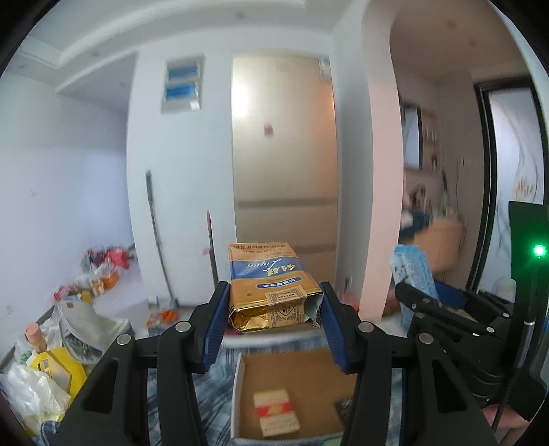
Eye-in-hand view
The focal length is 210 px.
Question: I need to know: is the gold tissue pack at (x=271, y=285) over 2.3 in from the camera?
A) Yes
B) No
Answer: A

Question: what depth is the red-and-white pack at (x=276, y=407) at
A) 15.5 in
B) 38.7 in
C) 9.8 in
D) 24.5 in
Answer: C

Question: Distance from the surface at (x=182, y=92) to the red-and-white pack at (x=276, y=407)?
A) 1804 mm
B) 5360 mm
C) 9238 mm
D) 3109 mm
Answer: A

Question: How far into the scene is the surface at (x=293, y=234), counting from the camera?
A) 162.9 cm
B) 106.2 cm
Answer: B

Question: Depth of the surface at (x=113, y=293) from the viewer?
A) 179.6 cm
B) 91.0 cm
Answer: A

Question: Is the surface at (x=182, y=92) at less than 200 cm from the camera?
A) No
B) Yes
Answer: B

